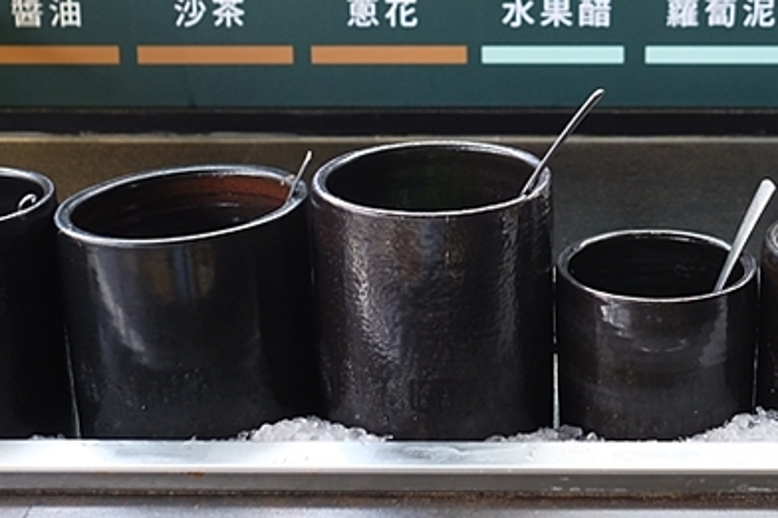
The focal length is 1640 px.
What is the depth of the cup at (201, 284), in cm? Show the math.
Opposite edges: (187, 166), (187, 440)
True span ≈ 15.1 cm
Span in the image = 440 − 166 = 274 px
Depth = focal length × true span ÷ span in the image = 1640 × 15.1 ÷ 274 = 90.4 cm
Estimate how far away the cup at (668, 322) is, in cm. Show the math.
Opposite edges: (656, 229), (656, 440)
True span ≈ 11.9 cm
Span in the image = 440 − 229 = 211 px
Depth = focal length × true span ÷ span in the image = 1640 × 11.9 ÷ 211 = 92.5 cm
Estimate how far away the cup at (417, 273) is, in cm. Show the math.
Opposite edges: (434, 140), (436, 441)
True span ≈ 17.0 cm
Span in the image = √((436 − 434)² + (441 − 140)²) = 301 px
Depth = focal length × true span ÷ span in the image = 1640 × 17.0 ÷ 301 = 92.6 cm
